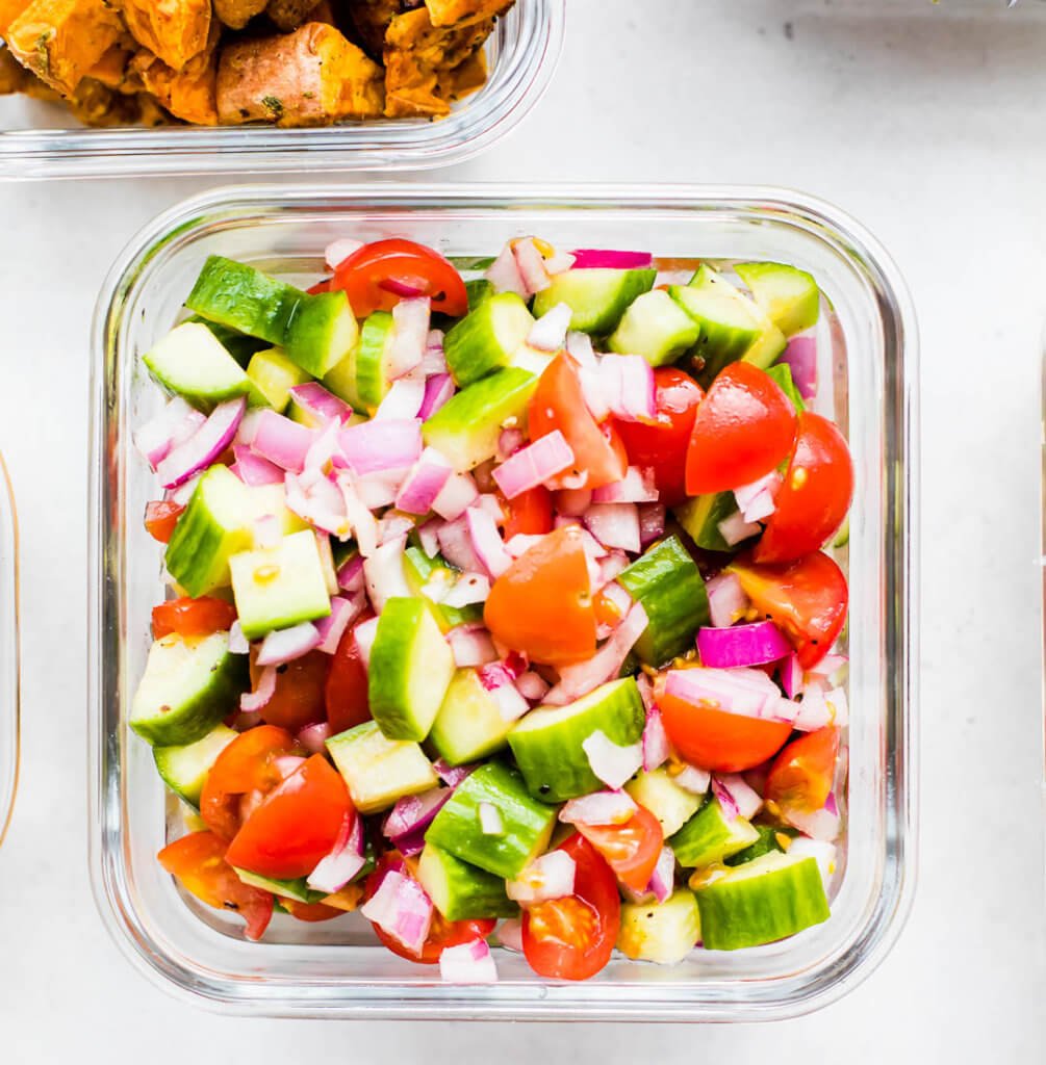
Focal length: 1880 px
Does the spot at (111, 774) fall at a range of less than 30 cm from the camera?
No

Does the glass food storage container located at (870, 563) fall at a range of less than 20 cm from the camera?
No

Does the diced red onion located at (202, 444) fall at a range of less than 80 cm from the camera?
Yes

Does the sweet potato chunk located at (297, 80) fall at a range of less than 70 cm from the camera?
Yes

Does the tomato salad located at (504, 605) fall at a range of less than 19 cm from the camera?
No

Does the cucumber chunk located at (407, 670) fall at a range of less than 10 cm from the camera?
No

